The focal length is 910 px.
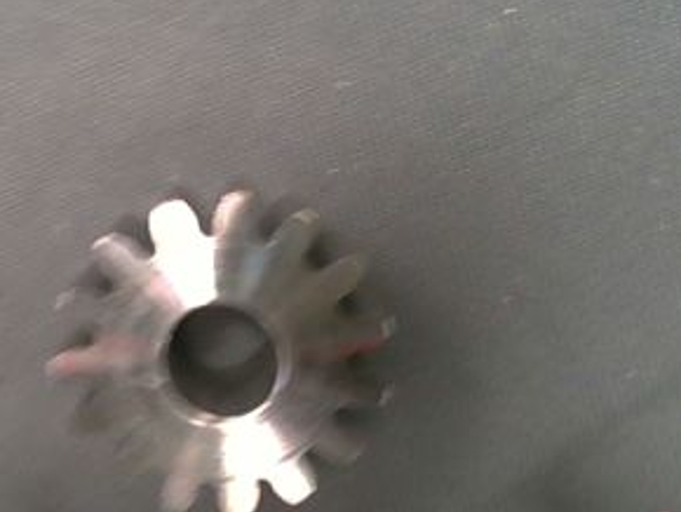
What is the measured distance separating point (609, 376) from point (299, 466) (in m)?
0.05

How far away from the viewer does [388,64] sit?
0.13 meters

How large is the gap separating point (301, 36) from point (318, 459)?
0.06m

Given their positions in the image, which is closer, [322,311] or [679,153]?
[322,311]

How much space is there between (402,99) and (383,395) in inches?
1.68

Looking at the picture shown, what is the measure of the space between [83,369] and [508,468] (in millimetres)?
66

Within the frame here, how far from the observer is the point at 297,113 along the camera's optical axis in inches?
5.13

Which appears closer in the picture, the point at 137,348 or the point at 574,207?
the point at 137,348

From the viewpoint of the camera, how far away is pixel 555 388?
0.459ft

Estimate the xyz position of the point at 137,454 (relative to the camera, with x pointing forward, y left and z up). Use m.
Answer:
(0.115, 0.026, -0.026)

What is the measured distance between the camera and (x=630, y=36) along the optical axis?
13.6 cm

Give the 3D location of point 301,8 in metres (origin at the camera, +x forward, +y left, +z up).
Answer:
(0.129, 0.006, 0.034)

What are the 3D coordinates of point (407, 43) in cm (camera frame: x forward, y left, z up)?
(13.2, -0.9, 2.9)

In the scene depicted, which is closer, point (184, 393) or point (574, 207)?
point (184, 393)

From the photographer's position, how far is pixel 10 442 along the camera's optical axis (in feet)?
0.43

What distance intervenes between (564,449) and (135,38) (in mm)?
87

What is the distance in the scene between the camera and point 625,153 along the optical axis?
0.453ft

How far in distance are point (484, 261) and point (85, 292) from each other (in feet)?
0.19

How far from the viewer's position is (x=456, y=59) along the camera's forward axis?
0.13 meters

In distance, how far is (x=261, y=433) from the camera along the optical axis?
0.11m

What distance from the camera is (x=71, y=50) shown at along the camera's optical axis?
0.12 m
